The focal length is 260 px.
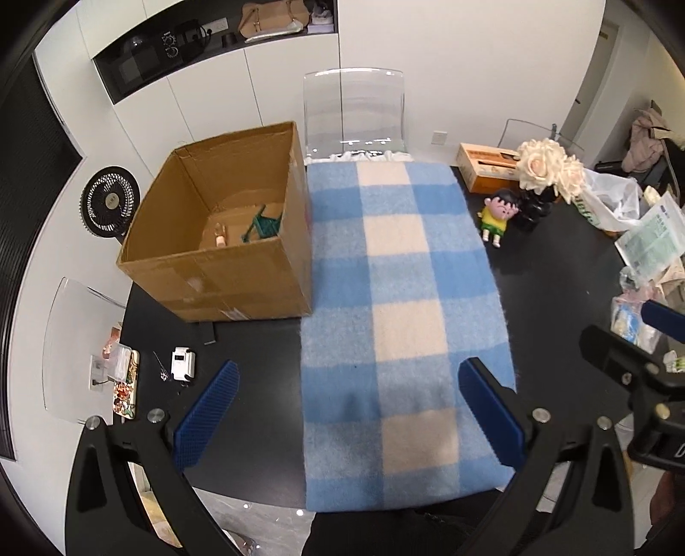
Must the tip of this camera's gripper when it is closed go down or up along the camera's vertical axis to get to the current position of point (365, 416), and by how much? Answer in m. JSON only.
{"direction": "down", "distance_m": 0.186}

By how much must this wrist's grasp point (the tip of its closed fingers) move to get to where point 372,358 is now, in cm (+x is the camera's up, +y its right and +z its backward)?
(-9.5, 4.1, -30.8)

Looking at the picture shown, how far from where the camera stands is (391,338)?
453 millimetres

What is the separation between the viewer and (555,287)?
485mm

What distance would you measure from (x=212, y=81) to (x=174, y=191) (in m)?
0.951

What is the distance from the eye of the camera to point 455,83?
0.980 meters

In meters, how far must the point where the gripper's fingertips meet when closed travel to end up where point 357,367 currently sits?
0.321

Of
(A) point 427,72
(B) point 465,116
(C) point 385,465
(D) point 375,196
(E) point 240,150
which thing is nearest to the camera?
(C) point 385,465

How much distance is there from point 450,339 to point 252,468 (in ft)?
1.402

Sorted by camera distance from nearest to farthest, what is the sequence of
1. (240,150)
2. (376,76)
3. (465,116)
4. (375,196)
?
(240,150) → (375,196) → (376,76) → (465,116)

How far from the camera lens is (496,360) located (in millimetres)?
424

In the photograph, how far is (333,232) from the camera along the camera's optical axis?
0.553 metres

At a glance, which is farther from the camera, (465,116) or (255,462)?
(465,116)

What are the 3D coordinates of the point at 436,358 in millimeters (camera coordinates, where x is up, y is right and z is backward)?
(-134, 155, -434)

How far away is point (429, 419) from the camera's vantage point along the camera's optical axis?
1.271 feet

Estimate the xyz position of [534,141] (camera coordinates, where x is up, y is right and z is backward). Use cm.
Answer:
(31.3, 41.1, -41.1)

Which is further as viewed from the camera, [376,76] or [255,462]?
[376,76]

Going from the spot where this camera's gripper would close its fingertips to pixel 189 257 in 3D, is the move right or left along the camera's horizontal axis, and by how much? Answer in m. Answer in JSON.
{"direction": "left", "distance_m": 0.190}

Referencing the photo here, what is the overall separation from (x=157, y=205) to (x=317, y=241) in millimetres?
339

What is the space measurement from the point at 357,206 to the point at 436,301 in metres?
0.278

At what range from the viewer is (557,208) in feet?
1.941

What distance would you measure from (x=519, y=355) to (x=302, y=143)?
4.718ft

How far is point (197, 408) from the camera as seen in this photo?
73 millimetres

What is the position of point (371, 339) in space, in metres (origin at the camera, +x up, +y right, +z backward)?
(-0.100, 0.040, -0.453)

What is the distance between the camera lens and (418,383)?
416 millimetres

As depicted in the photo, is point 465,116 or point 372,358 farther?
point 465,116

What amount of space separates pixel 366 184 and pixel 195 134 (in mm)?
1194
